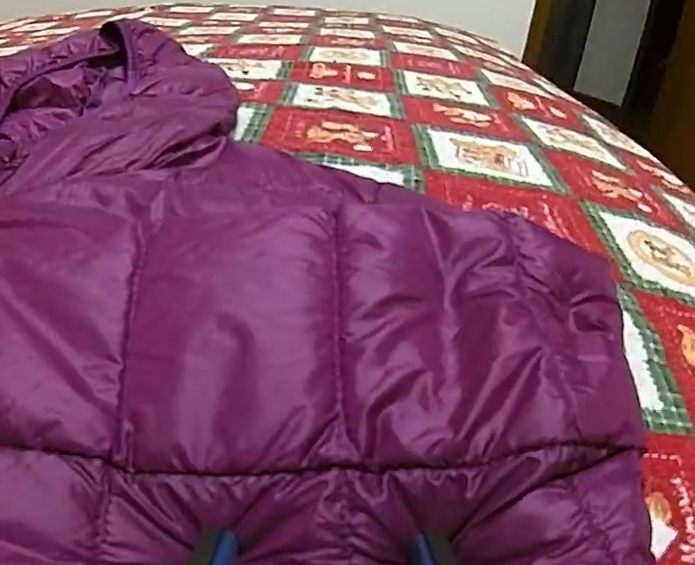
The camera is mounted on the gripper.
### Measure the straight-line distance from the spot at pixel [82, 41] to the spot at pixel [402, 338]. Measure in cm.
35.1 cm.

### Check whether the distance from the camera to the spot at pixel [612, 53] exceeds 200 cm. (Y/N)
Y.

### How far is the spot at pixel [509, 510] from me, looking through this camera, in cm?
10.4 cm.

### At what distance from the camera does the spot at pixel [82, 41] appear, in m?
0.345 m.

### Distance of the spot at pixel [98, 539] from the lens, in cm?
9.2 cm.

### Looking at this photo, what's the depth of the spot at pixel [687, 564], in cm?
11.5 cm.

